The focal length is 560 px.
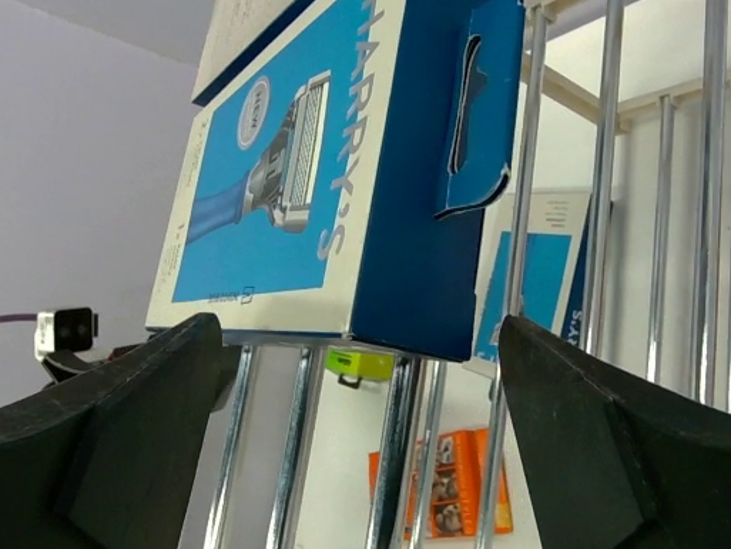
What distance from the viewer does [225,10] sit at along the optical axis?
29.7 centimetres

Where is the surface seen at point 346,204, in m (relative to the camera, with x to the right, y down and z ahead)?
(-0.006, -0.021, 0.169)

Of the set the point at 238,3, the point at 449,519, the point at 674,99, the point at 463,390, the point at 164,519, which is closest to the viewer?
the point at 164,519

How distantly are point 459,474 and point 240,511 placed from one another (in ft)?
1.402

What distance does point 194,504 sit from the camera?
815 millimetres

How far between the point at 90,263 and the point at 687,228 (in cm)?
69.5

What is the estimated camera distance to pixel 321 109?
0.646 ft

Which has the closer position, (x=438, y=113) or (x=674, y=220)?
(x=438, y=113)

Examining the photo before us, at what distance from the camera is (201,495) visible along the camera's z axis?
2.690 feet

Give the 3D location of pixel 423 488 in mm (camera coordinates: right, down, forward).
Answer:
(39, 141, 379)

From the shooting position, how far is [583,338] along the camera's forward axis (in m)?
0.293

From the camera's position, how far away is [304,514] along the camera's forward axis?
84.6cm

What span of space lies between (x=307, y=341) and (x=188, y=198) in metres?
0.159

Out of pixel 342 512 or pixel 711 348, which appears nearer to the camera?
pixel 711 348

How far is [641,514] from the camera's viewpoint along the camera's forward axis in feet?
0.249

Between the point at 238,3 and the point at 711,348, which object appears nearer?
the point at 711,348

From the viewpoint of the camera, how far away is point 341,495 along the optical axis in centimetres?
77.5

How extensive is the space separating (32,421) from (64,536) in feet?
0.051

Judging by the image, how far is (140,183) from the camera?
0.782 m

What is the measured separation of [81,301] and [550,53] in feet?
2.167

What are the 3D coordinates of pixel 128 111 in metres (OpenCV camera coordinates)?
(-0.334, -0.229, 0.775)

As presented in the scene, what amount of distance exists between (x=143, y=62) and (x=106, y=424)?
82.6 cm

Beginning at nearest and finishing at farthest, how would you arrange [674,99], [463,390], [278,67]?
[278,67], [674,99], [463,390]
